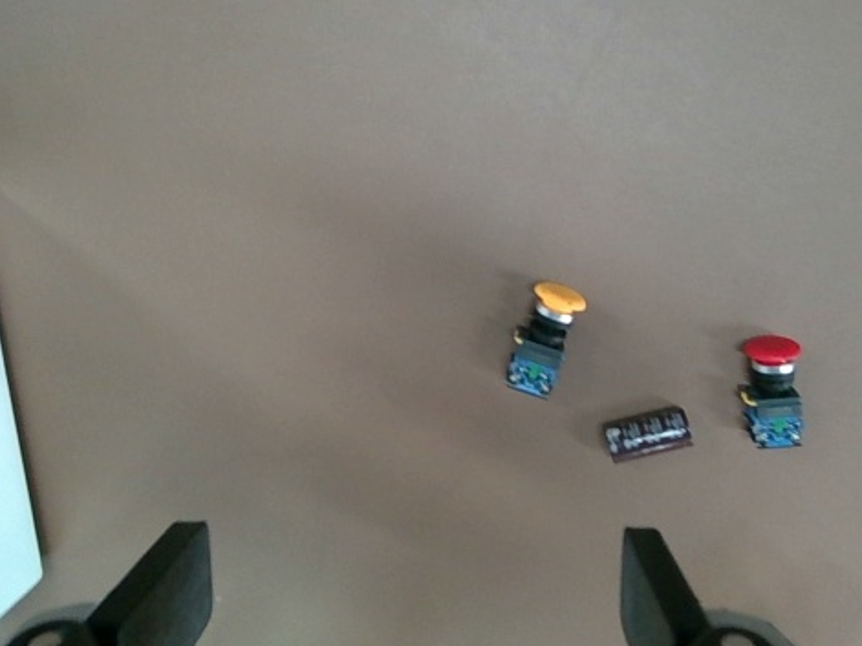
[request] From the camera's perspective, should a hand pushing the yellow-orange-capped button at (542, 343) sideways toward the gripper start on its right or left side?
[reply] right
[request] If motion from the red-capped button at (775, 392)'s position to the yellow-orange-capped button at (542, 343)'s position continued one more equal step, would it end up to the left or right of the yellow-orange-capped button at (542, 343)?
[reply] left
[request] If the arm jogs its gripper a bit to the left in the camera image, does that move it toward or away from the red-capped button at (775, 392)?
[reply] away from
